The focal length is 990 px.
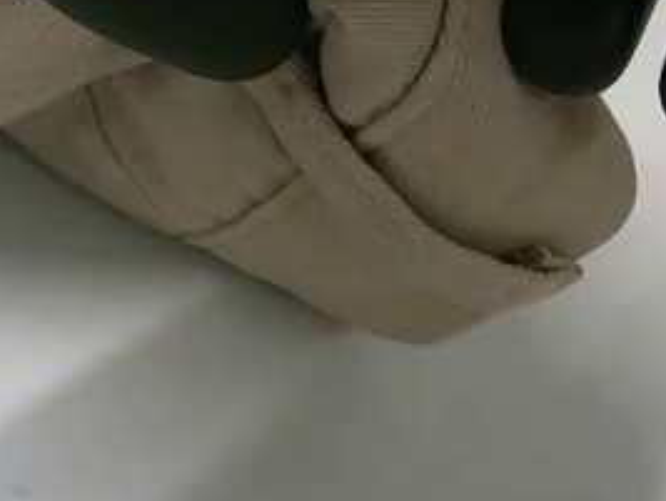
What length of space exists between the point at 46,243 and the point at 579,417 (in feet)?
0.337

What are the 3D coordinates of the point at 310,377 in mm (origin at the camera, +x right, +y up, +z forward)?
(-3, -21, 175)

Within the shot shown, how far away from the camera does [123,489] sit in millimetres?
153

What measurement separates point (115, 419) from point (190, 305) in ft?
0.088

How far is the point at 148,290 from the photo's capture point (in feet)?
0.596

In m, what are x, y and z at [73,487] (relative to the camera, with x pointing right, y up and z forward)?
(-0.037, -0.034, 0.151)

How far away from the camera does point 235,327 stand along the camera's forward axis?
17.9 centimetres

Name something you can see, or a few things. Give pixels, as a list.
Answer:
- shorts (410, 100)

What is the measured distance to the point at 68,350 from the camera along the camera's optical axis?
0.555 ft

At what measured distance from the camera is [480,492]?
16.5 cm

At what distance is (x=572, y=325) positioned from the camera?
20.3 centimetres

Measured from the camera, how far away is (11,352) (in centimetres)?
16.7

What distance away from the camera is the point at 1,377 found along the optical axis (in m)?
0.163

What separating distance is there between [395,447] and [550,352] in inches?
1.70
